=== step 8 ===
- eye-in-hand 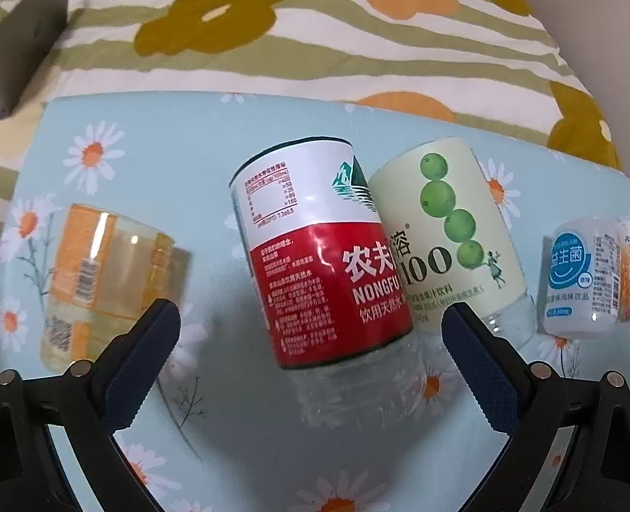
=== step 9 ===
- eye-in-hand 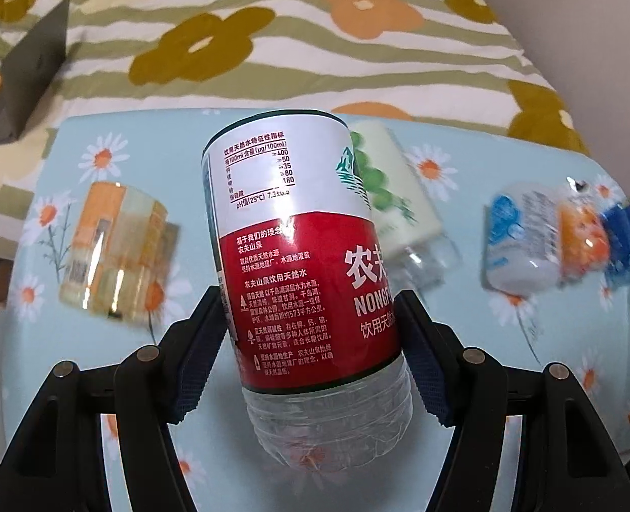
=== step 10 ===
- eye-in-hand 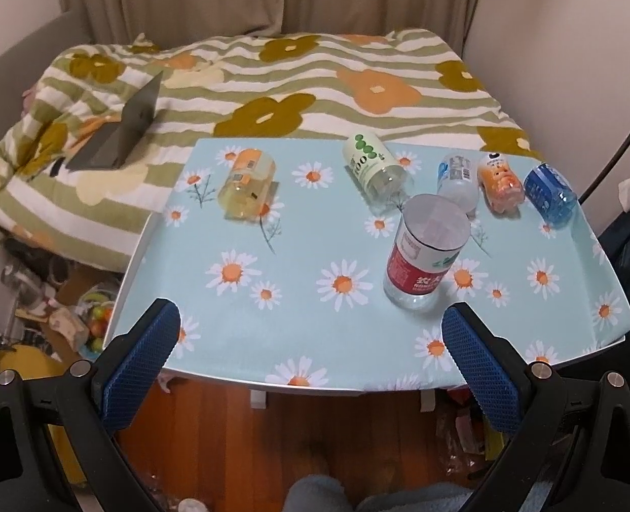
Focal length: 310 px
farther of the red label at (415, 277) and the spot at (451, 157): the spot at (451, 157)
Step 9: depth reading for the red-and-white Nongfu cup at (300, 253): 9.1 cm
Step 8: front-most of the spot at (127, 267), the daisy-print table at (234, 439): the spot at (127, 267)
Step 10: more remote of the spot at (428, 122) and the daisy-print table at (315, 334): the spot at (428, 122)
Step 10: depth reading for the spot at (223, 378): 30.0 cm
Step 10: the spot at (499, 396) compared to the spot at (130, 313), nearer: the spot at (499, 396)
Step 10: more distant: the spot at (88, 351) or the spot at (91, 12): the spot at (91, 12)
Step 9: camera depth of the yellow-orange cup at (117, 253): 15.3 cm
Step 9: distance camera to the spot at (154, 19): 51.1 cm
